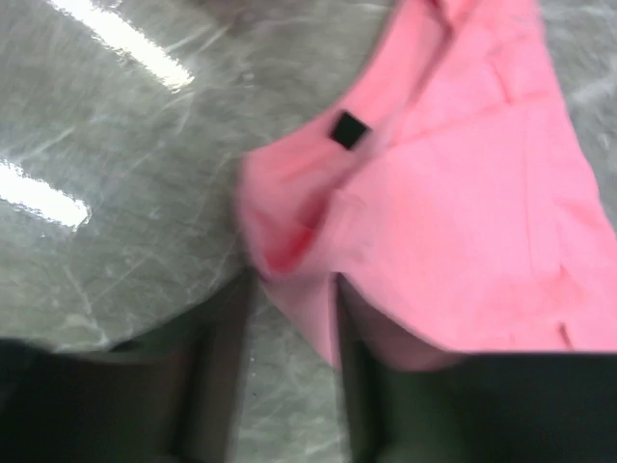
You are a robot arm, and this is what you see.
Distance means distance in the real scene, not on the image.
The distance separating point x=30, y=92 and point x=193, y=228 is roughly 8.6 cm.
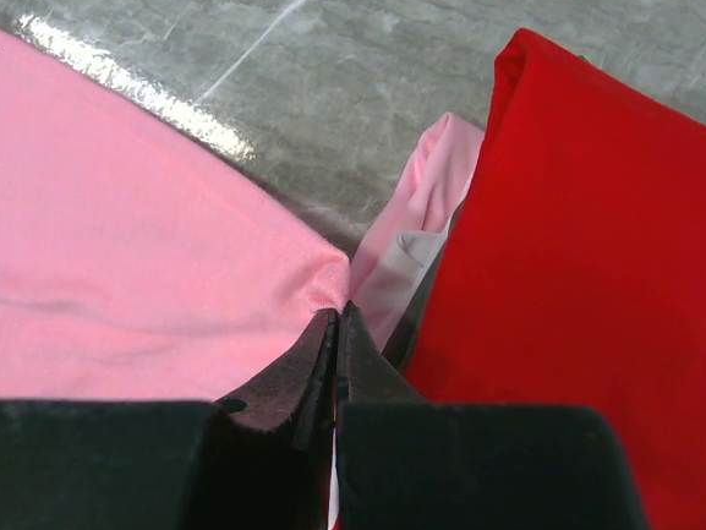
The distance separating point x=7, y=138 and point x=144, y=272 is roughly 8.8 cm.
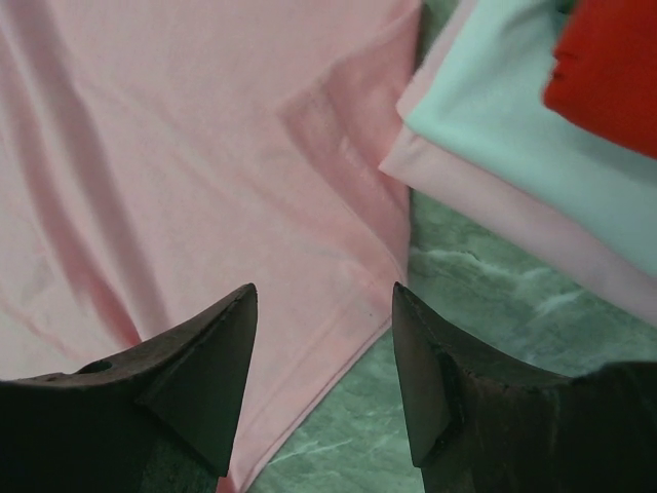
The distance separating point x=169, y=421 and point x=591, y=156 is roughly 13.0 cm.
